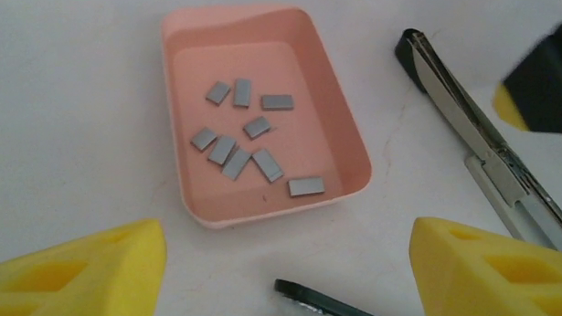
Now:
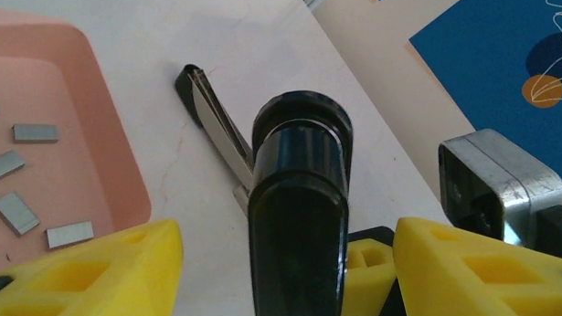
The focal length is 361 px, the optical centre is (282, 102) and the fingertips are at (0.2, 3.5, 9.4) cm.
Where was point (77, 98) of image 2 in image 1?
[306, 71]
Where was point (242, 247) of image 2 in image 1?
[477, 221]
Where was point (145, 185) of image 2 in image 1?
[366, 150]
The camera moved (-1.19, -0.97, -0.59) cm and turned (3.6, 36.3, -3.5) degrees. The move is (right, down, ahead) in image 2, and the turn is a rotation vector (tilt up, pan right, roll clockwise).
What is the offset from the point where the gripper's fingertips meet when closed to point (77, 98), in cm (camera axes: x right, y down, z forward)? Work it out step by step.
In image 1: (306, 71)
Lens distortion: small, but the point shifts too little to triangulate reliably
Depth by eye ≈ 28.9 cm
Right of the camera ≈ -16.6 cm
Down from the camera ≈ -0.4 cm
Offset = (right, down, depth) − fingertips = (-16.6, -0.4, 28.9) − (0.2, 3.5, 9.4) = (-16.8, -3.9, 19.5) cm
If I closed now, would that point be between the fingertips? no
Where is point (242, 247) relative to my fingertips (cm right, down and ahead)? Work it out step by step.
In image 1: (477, 221)
Lens distortion: small, but the point shifts too little to triangulate reliably
Depth by eye ≈ 32.6 cm
Right of the camera = (x − centre x) × depth / focal length = (242 − 282) × 32.6 / 361 = -3.6 cm
Down from the camera = (y − centre y) × depth / focal length = (247 − 102) × 32.6 / 361 = 13.1 cm
Offset = (right, down, depth) − fingertips = (-3.6, 13.1, 32.6) − (0.2, 3.5, 9.4) = (-3.8, 9.6, 23.2) cm
If I closed now, would that point be between the fingertips? no
